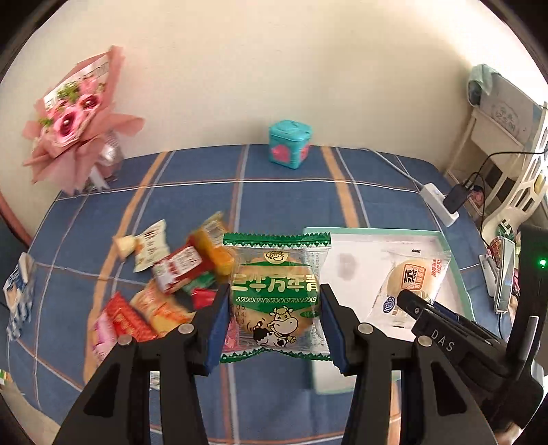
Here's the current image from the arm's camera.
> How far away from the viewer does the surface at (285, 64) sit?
Maybe 35.2 cm.
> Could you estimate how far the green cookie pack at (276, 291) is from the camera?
It's roughly 10.4 cm from the lens.
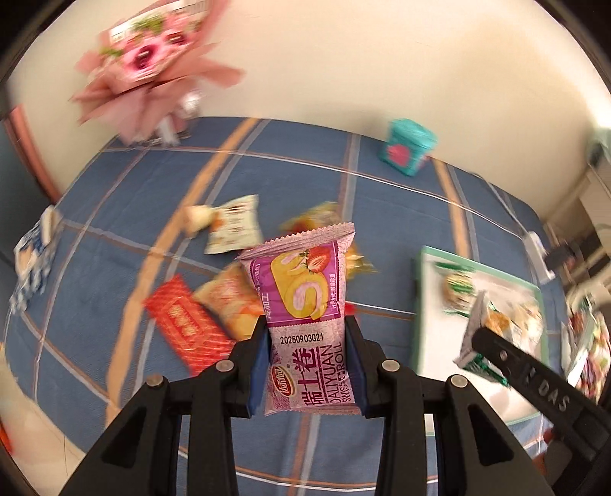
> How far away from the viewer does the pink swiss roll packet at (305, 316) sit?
Maybe 10.2 cm.
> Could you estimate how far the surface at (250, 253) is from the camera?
It's roughly 12.3 cm from the lens.
